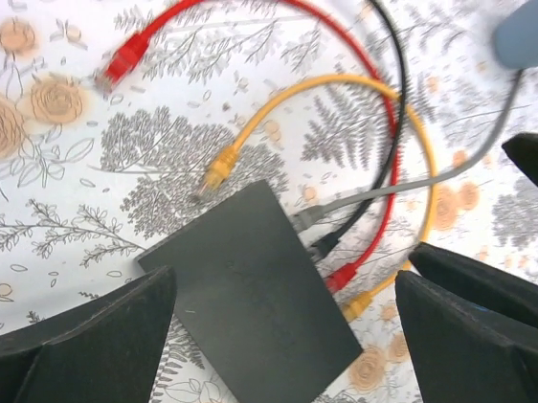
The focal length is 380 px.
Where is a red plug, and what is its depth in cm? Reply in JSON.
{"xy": [126, 57], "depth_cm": 22.9}
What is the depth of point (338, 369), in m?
0.289
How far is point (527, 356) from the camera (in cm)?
6.9
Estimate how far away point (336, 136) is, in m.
0.315
